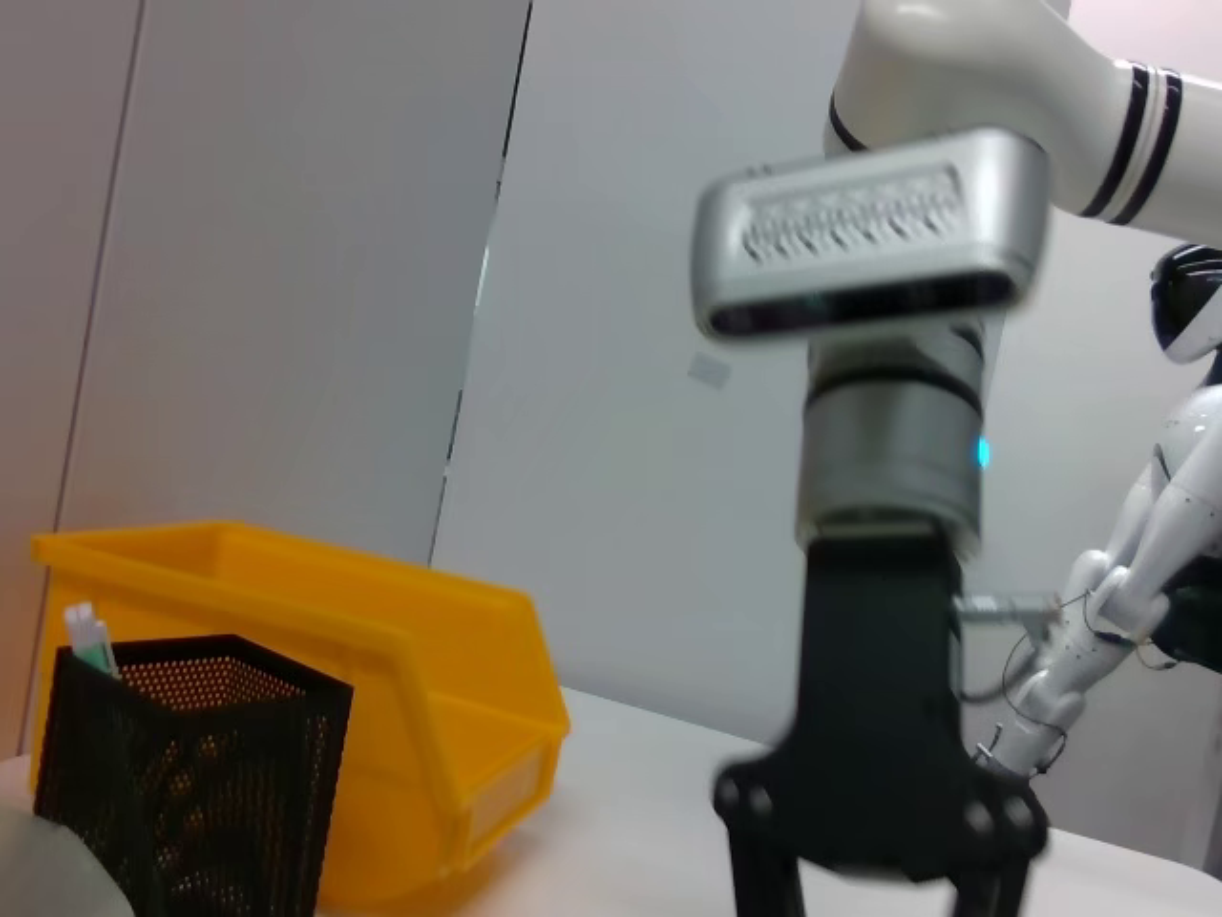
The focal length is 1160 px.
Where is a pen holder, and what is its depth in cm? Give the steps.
Location: (193, 791)
Edges: (41, 753), (333, 800)
Size in pixels = sqrt((333 - 41)^2 + (800 - 753)^2) = 296 px
True size: about 9.8 cm
Depth = focal length * true size / size in pixels = 1160 * 9.8 / 296 = 38.4 cm
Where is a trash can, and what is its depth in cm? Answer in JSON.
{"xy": [411, 669], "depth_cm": 46.1}
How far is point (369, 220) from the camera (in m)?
0.78
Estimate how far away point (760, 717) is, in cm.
89.2
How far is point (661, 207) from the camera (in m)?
0.91
